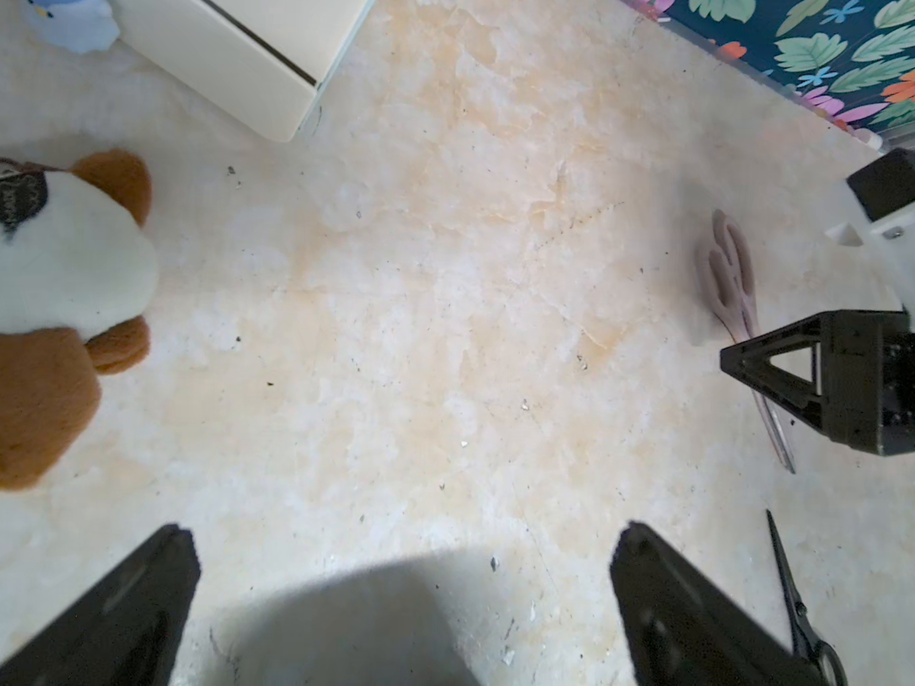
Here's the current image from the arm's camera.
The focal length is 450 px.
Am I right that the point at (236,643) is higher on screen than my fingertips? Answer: No
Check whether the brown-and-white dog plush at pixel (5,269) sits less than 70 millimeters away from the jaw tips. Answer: No
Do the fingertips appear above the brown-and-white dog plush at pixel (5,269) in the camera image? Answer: No
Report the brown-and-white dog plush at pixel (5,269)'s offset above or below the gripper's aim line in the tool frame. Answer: Up 34 millimeters
